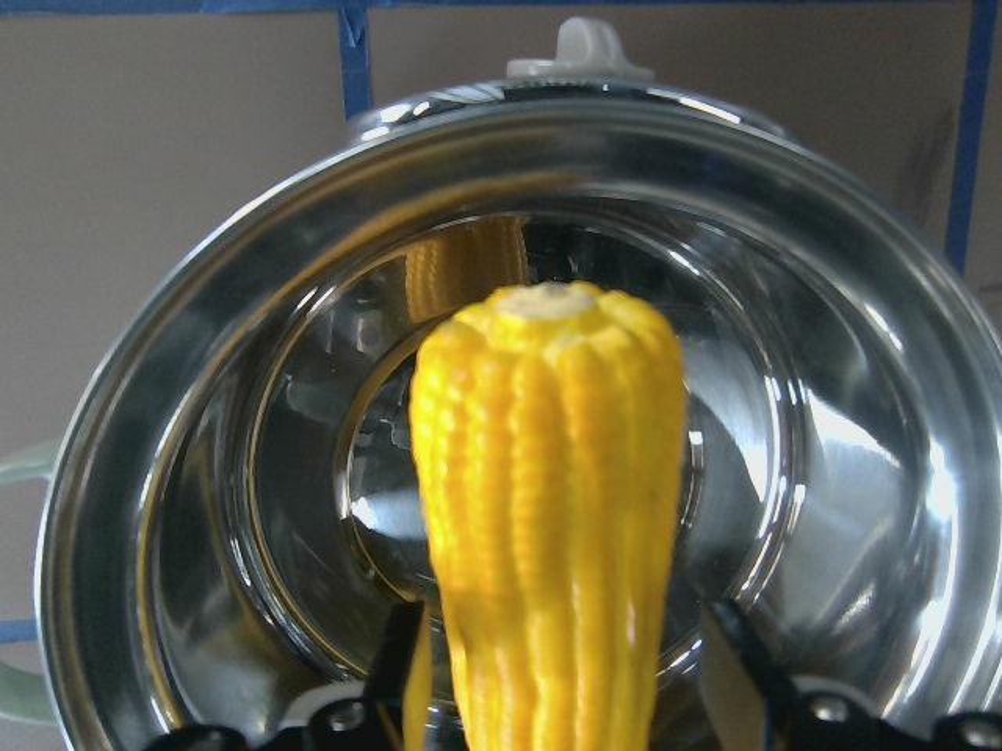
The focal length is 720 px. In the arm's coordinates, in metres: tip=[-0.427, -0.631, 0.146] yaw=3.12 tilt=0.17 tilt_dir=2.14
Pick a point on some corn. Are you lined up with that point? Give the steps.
Corn: pixel (548, 390)
Going straight down, the gripper lands at: (561, 637)
Error right in the picture ≈ -0.003 m
Error up in the picture ≈ 0.058 m
Picture right, in the arm's axes = (cos(yaw), sin(yaw)) = (cos(3.12), sin(3.12)) = (-1.000, 0.022)
Picture up, in the arm's axes = (-sin(yaw), cos(yaw)) = (-0.022, -1.000)
Move = error right × picture right + error up × picture up = -0.003 × (-1.000, 0.022) + 0.058 × (-0.022, -1.000) = (0.002, -0.058) m
Target = tip + move = (-0.427, -0.631) + (0.002, -0.058) = (-0.425, -0.689) m
Length of the move = √(0.002² + (-0.058)²) = 0.058 m
Lined up (within 0.02 m)? 0.058 ≥ 0.02, so no
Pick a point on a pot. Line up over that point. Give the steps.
Pot: pixel (230, 546)
Going straight down, the gripper lands at: (561, 637)
Error right in the picture ≈ -0.090 m
Error up in the picture ≈ -0.008 m (as if seen from straight overhead; perspective puts the point's pixel above the landing spot)
Picture right, in the arm's axes = (cos(yaw), sin(yaw)) = (cos(3.12), sin(3.12)) = (-1.000, 0.022)
Picture up, in the arm's axes = (-sin(yaw), cos(yaw)) = (-0.022, -1.000)
Move = error right × picture right + error up × picture up = -0.090 × (-1.000, 0.022) + (-0.008) × (-0.022, -1.000) = (0.090, 0.006) m
Target = tip + move = (-0.427, -0.631) + (0.090, 0.006) = (-0.337, -0.625) m
Length of the move = √(0.090² + 0.006²) = 0.090 m
Lined up to begin with (within 0.02 m)? 0.090 ≥ 0.02, so no
